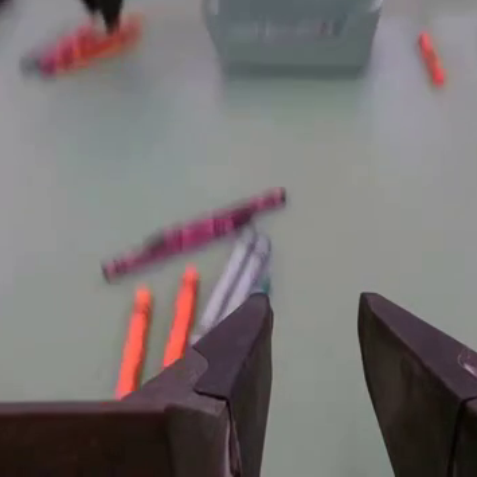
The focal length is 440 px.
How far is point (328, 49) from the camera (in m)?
0.37
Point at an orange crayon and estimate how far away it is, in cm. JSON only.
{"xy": [186, 300], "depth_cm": 23.6}
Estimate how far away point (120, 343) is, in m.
0.23
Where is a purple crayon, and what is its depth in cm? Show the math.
Position in the image: (186, 237)
Opposite edges: (103, 269), (286, 198)
Size in the image = √((286 - 103)² + (269 - 198)²) = 196 px
Actual size ≈ 12.1 cm
Depth = focal length × actual size / size in the image = 440 × 12.1 / 196 = 27.2 cm
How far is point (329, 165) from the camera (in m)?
0.31
